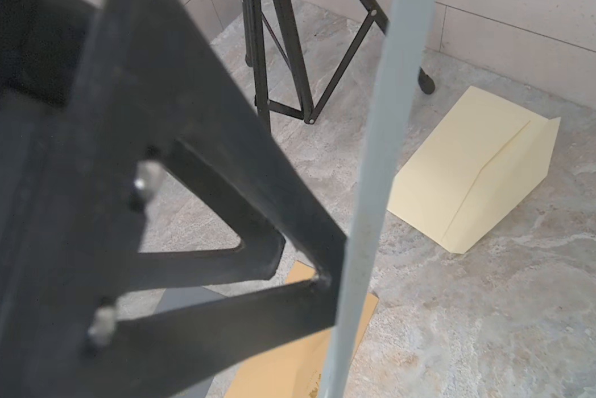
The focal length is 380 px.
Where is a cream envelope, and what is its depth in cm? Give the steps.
Location: (480, 162)
Edges: (433, 130), (519, 202)
Size in the image = √((519 − 433)² + (202 − 130)²) = 112 px
Real size ≈ 14.1 cm
Distance from the camera = focal length × real size ÷ size in the image = 380 × 14.1 ÷ 112 = 47.8 cm
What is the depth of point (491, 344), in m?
0.398
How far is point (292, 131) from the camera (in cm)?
57.4
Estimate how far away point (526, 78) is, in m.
0.525
